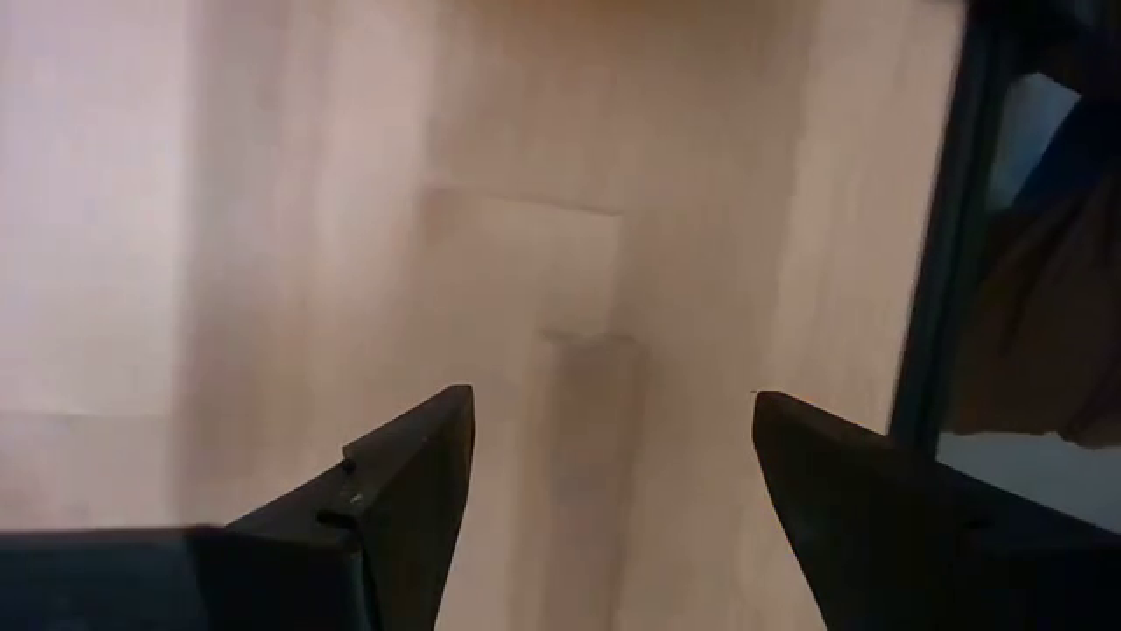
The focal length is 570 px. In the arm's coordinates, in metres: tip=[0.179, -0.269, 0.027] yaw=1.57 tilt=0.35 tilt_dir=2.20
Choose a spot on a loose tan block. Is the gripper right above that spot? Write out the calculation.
Loose tan block: at (589, 412)
Where the gripper would land: (566, 378)
Offset right in the image ≈ 0.006 m
Offset up in the image ≈ -0.009 m
Image right, in the arm's axes = (cos(yaw), sin(yaw)) = (cos(1.57), sin(1.57)) = (0.001, 1.000)
Image up, in the arm's axes = (-sin(yaw), cos(yaw)) = (-1.000, 0.001)
Move = offset right × image right + offset up × image up = 0.006 × (0.001, 1.000) + (-0.009) × (-1.000, 0.001) = (0.009, 0.006) m
Target = tip + move = (0.179, -0.269) + (0.009, 0.006) = (0.188, -0.263) m
Distance to move = √(0.009² + 0.006²) = 0.011 m
Lined up (within 0.02 m)? 0.011 < 0.02, so yes
